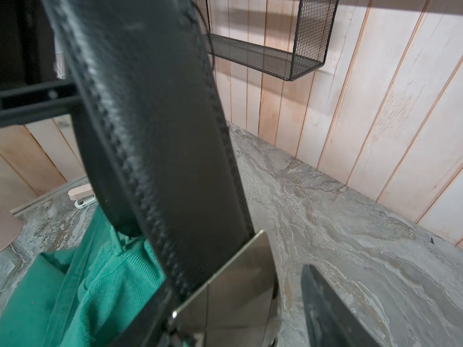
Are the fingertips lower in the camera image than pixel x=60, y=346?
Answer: No
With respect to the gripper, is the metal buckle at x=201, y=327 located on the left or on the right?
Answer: Left
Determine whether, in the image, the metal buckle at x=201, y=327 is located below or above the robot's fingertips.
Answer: Below
